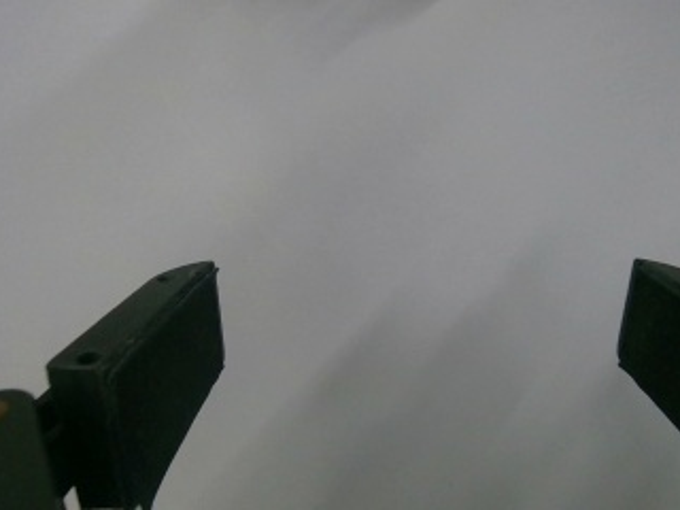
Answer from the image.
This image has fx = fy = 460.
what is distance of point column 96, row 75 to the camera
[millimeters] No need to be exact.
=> 229
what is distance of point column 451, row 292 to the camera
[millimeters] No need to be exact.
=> 138
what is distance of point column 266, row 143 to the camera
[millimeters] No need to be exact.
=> 182
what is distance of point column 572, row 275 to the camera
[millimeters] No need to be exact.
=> 130
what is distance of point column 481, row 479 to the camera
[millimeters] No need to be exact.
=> 116
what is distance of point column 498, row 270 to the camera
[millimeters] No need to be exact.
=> 137
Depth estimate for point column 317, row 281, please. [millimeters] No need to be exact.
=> 151
